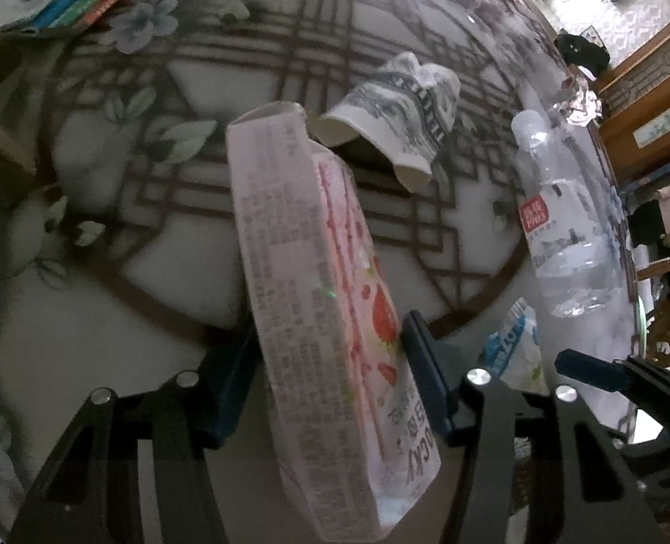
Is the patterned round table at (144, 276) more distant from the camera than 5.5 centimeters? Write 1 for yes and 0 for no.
1

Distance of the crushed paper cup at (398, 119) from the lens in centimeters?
14.1

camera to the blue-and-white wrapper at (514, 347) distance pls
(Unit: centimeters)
14.4

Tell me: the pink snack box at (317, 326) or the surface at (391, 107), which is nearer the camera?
pink snack box at (317, 326)

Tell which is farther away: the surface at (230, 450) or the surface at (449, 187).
surface at (449, 187)

